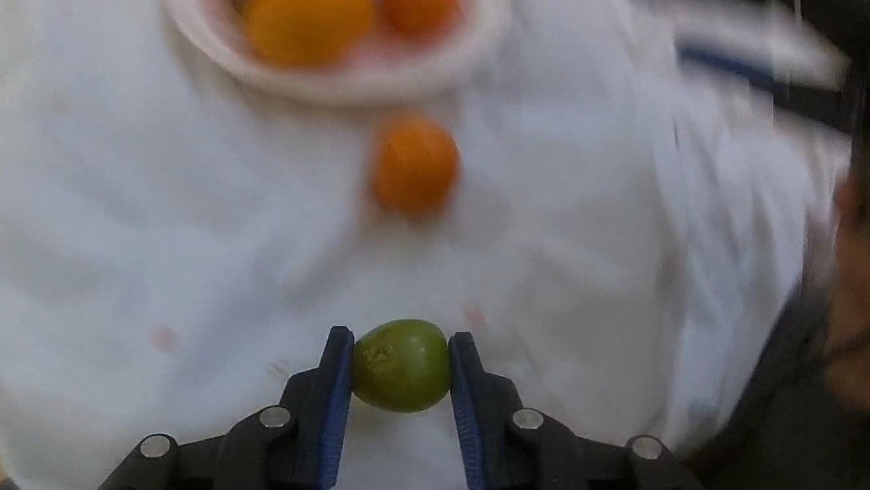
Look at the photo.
> Is the loose orange at (415, 165) narrow enough to fit between fingers with a 0.02 m opening?
No
> Is the pink plate at (332, 91) at a smaller or larger distance from the camera than the small green fruit at (402, 365)? Say closer or farther.
Farther
> Within the camera frame, is the pink plate at (332, 91) situated up or down from the loose orange at (415, 165)?
Up
> Down or up in the picture: which way must the small green fruit at (402, 365) go to end up at the loose orange at (415, 165)?
Up
